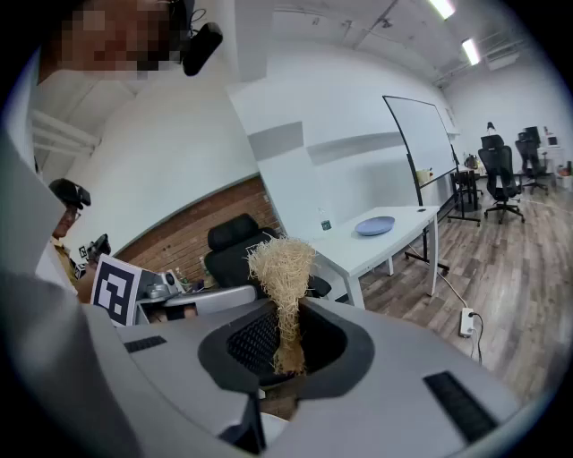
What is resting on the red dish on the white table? The dish is blue, and it is empty.
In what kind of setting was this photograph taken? It was taken indoors, in an office-like room with white walls and a wood-look floor.
Is it the brick wall seen at x=179, y=237 or pixel x=243, y=241 that's farther from the camera? Use a full sentence. Out of the brick wall seen at x=179, y=237 and pixel x=243, y=241, the one further from the camera is the brick wall seen at x=179, y=237.
Out of the point seen at x=280, y=257 and pixel x=236, y=117, which one is the farther away? Use a full sentence. As for the point seen at x=280, y=257 and pixel x=236, y=117, the farther away is pixel x=236, y=117.
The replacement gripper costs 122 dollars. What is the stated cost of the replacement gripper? 122 dollars
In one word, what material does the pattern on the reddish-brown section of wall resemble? Brick
distance from camera to pixel x=347, y=271, in centimetres? Use a full sentence. Pixel x=347, y=271 has a depth from the camera of 51.2 centimeters.
